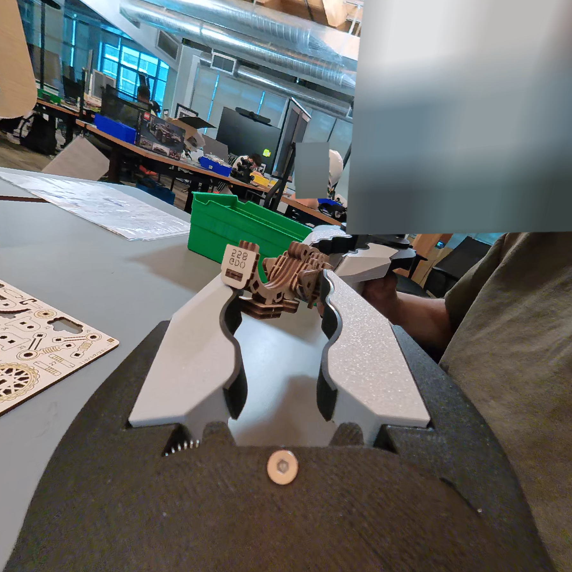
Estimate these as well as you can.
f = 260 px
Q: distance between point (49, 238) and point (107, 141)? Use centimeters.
Approximately 238 cm

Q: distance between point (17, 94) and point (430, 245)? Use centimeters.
Approximately 281 cm

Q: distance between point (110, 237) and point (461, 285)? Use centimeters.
Approximately 53 cm

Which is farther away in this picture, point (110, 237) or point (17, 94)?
Point (110, 237)

